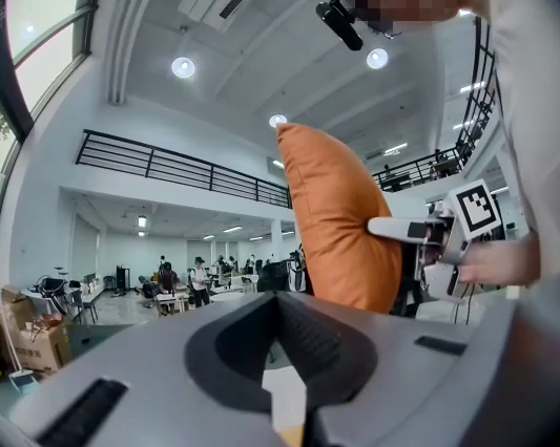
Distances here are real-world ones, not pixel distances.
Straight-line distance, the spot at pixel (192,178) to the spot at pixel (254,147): 2.72 m.
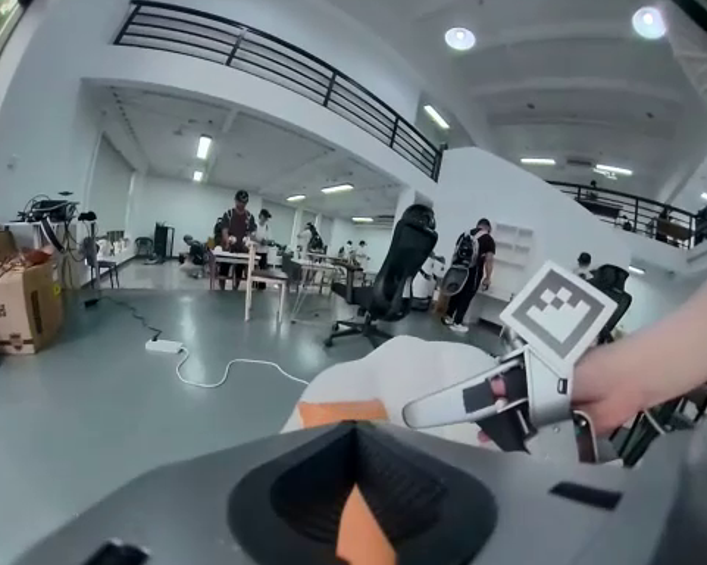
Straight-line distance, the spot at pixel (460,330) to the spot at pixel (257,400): 3.06 m.
